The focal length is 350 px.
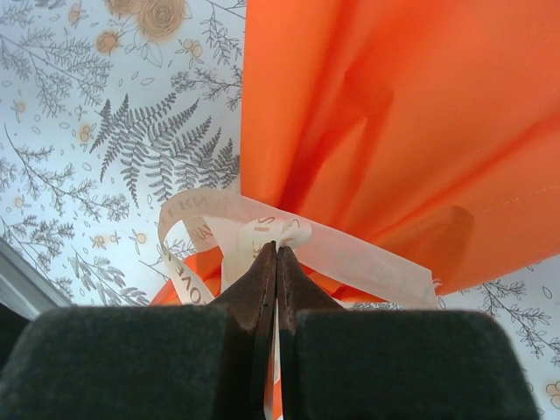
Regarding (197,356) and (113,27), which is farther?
(113,27)

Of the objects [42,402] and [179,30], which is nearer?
[42,402]

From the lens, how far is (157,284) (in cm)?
28.4

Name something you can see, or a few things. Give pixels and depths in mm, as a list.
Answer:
- ribbon (254, 229): 176 mm

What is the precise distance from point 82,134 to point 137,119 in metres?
0.057

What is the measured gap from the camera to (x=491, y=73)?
0.587ft

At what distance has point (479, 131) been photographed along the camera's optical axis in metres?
0.179

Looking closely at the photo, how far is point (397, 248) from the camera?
0.581 feet

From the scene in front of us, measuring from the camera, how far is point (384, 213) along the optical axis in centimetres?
19.2

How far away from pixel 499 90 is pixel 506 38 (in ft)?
0.088

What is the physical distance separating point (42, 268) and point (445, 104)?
13.86 inches

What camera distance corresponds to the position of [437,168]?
0.606 feet

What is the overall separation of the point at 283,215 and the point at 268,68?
8.0 centimetres

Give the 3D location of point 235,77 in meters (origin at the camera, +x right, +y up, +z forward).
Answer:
(-0.036, 0.103, 0.269)

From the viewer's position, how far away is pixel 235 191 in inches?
10.53

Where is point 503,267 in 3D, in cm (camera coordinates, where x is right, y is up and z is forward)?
(11.0, -2.9, 16.9)

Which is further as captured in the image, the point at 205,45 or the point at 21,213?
the point at 21,213

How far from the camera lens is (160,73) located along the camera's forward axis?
285 mm
